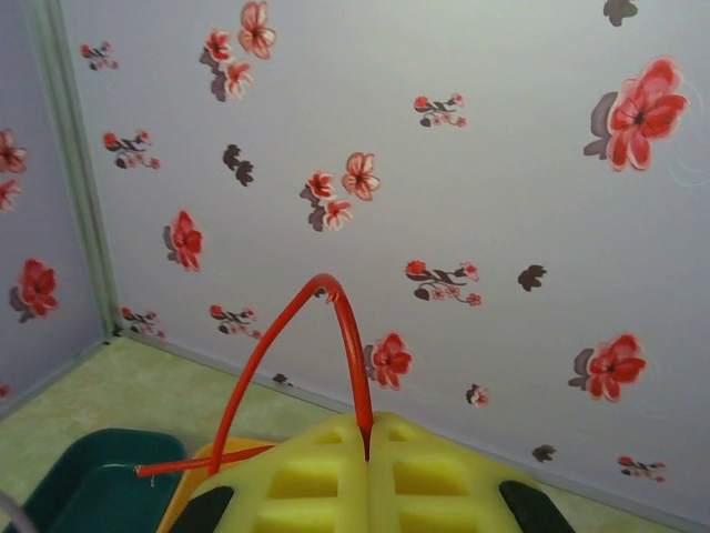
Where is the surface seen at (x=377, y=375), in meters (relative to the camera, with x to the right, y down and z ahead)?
(0.035, 0.190, 0.759)

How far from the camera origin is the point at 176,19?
613mm

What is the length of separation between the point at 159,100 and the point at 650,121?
680 mm

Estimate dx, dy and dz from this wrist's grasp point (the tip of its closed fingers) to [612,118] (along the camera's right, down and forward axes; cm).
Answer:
(28.9, -20.7, 39.6)

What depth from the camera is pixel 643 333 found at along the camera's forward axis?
575 mm

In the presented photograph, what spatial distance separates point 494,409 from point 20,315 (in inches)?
32.71

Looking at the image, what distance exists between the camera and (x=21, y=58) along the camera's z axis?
655mm

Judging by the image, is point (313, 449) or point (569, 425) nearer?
point (313, 449)

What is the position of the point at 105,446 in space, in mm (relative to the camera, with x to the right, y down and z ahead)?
(-363, 258, 615)

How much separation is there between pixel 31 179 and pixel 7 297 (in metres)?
0.203

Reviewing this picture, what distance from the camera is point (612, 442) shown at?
2.156 feet

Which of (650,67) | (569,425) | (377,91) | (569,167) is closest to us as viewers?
(650,67)

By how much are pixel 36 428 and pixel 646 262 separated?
0.924 m

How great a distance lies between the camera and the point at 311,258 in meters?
0.706

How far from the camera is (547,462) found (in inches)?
28.12

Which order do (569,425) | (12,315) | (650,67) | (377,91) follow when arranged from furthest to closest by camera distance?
(12,315) > (569,425) > (377,91) > (650,67)

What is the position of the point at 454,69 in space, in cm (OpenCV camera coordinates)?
(11.7, -24.1, 52.4)

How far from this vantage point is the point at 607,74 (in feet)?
1.553

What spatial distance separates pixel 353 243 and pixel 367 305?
10.9 cm

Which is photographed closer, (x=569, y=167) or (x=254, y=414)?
(x=569, y=167)

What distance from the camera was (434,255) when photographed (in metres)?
0.633

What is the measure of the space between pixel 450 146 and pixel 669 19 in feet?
0.827

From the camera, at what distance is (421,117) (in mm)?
560

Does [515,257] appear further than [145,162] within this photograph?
No

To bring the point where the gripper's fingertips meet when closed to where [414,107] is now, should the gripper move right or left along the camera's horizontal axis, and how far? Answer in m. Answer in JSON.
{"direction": "right", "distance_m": 0.071}

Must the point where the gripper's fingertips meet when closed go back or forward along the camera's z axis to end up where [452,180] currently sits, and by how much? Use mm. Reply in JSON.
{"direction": "forward", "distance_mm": 487}

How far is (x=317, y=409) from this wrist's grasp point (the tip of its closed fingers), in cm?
71.8
